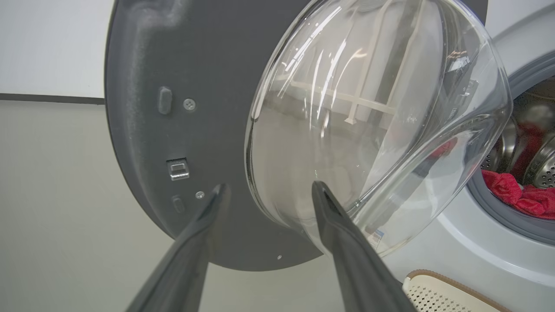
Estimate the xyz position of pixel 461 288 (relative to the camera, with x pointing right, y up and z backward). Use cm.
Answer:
(38.4, -28.2, -41.4)

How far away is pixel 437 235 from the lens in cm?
43.6

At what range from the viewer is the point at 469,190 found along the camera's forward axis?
386 millimetres

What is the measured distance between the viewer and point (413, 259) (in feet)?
1.605

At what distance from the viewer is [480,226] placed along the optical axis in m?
0.389

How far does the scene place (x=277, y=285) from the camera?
504 mm

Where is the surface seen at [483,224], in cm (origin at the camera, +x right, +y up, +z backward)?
(39.8, -13.8, -38.6)

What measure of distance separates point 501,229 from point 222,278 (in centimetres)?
58.6

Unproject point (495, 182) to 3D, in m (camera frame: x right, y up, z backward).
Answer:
(0.437, -0.060, -0.399)

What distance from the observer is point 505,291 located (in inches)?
15.02

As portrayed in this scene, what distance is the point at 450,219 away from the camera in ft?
1.355

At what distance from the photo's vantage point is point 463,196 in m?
0.395

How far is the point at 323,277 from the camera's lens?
0.535 metres

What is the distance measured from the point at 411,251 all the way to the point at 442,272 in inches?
2.77

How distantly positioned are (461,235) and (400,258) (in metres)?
0.154
